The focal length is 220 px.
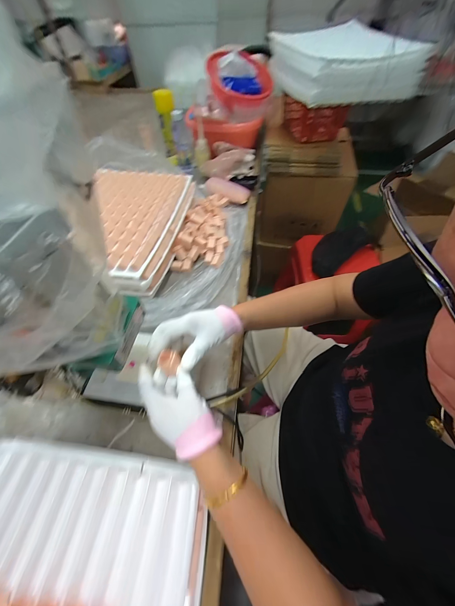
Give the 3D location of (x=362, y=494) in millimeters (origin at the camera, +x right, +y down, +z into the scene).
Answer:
(130, 185, 216)

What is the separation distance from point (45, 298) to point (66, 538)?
31.2 cm

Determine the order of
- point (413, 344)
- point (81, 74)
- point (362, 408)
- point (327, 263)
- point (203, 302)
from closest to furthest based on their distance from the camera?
point (413, 344) < point (362, 408) < point (203, 302) < point (327, 263) < point (81, 74)

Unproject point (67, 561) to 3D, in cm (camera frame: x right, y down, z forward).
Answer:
(-18.8, 30.4, 26.2)

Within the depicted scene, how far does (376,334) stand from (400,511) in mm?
172

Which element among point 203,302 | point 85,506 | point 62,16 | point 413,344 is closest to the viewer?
point 413,344

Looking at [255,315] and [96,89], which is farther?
[96,89]

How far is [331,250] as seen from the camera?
77.9cm

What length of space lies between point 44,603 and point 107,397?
0.692 ft

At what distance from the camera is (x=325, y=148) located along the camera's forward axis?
796 millimetres

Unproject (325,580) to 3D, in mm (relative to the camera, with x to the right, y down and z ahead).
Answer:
(97, 275, 221)

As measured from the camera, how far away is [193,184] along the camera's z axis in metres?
0.675

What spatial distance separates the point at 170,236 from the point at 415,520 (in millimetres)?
582

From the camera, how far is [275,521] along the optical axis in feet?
0.811

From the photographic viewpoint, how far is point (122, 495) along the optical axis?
30.0 centimetres

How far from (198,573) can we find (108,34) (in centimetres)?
249.8

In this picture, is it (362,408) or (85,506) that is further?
(85,506)

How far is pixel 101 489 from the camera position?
0.304 metres

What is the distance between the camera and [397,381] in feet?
0.770

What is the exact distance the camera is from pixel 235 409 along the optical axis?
0.376 m

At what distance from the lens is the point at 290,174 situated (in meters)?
0.806

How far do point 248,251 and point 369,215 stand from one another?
137.1 centimetres

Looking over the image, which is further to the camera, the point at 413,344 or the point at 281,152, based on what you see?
the point at 281,152
